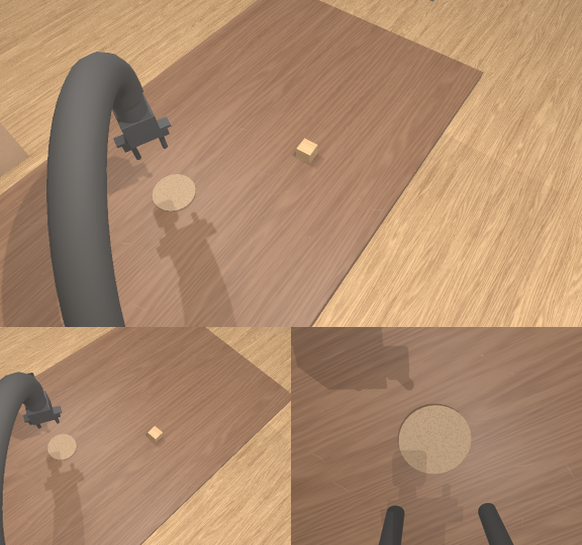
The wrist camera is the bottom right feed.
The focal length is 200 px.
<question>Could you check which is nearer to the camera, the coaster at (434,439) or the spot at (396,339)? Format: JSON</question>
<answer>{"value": "spot at (396,339)"}</answer>
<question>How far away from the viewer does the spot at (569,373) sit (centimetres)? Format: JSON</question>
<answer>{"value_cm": 25.6}</answer>
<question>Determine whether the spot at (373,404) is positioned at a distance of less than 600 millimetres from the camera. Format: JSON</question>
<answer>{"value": true}</answer>
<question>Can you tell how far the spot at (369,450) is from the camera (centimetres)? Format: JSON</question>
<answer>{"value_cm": 26.4}</answer>
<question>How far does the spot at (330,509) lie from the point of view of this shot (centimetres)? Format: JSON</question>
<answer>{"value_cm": 28.7}</answer>
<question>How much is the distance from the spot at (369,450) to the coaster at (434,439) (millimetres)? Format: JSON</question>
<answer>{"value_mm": 90}</answer>
